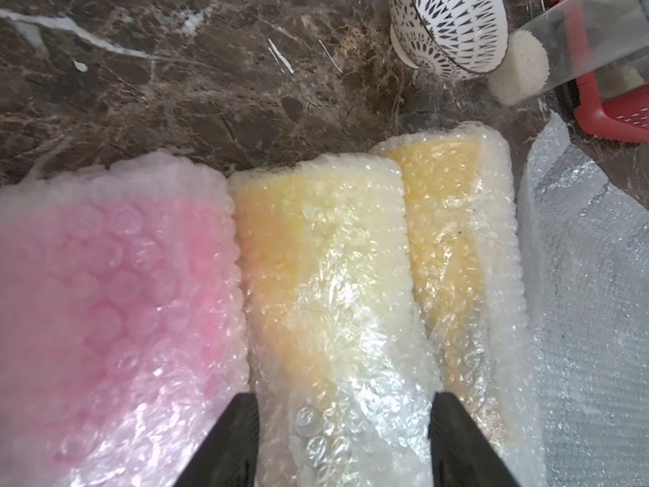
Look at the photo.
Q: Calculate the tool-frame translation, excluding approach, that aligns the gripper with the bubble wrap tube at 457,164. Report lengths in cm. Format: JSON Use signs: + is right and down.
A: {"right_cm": 6.6, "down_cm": -0.9}
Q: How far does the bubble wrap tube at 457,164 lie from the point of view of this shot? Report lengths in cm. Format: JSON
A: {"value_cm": 21.5}
